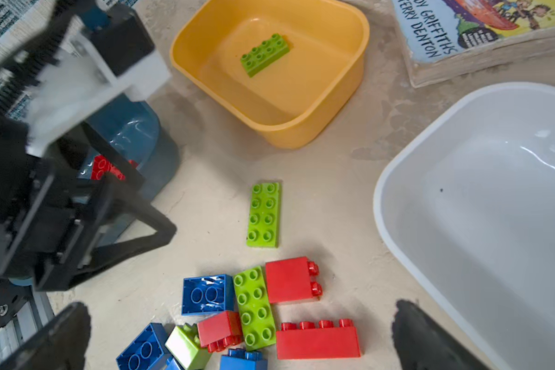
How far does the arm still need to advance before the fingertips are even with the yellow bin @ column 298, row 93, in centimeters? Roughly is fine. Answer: 33
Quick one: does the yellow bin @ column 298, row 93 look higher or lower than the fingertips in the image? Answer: higher
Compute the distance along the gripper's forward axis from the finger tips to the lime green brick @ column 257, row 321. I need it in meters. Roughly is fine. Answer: 0.13
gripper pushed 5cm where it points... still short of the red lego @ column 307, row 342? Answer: yes
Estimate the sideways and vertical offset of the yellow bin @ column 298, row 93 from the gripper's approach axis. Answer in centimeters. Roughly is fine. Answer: right by 7 and down by 3
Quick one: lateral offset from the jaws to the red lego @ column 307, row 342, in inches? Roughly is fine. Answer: right by 2
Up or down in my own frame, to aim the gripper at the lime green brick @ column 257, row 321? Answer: down
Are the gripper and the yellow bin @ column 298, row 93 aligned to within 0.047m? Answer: no
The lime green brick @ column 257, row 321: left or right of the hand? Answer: right
